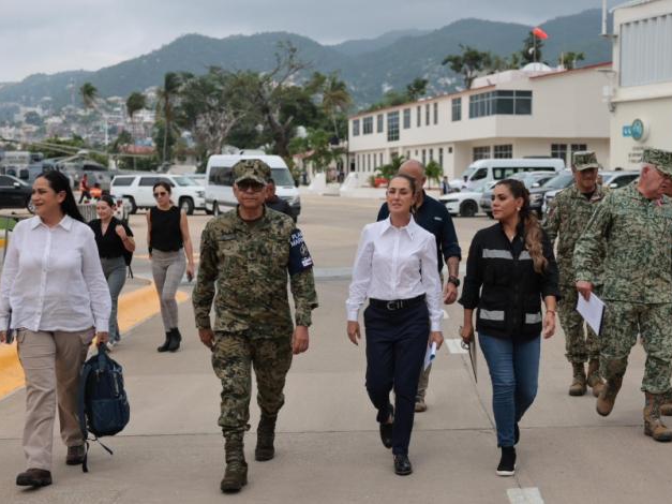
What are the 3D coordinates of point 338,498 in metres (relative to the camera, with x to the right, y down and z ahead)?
(0.01, 1.33, 5.77)

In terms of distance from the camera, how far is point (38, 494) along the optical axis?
19.5 feet

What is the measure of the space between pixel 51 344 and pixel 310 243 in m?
19.8

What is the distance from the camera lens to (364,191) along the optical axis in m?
73.1

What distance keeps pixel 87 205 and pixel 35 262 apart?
38.7 ft

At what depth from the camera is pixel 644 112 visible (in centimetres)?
5023

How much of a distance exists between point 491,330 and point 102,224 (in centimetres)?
527

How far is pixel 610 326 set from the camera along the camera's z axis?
6879 mm

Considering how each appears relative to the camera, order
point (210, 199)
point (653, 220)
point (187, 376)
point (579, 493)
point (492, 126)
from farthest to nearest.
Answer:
point (492, 126) → point (210, 199) → point (187, 376) → point (653, 220) → point (579, 493)

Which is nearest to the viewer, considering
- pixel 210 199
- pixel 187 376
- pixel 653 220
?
pixel 653 220

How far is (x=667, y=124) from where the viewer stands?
159ft

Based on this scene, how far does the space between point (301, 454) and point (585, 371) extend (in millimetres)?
2953

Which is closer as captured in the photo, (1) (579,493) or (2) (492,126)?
(1) (579,493)

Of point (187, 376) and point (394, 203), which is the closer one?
point (394, 203)

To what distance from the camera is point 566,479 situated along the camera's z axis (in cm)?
600

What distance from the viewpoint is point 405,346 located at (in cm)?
622

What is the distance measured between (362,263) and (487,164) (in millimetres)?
40891

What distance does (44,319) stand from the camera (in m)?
6.17

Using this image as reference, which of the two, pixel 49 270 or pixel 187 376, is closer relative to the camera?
pixel 49 270

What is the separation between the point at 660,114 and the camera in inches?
1926

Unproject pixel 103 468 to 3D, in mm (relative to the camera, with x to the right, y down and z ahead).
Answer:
(-1405, 1307, 6504)

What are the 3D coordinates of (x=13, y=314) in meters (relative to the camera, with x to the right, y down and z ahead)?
(-1.87, 0.36, 6.25)

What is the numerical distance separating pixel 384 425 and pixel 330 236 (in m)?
22.1
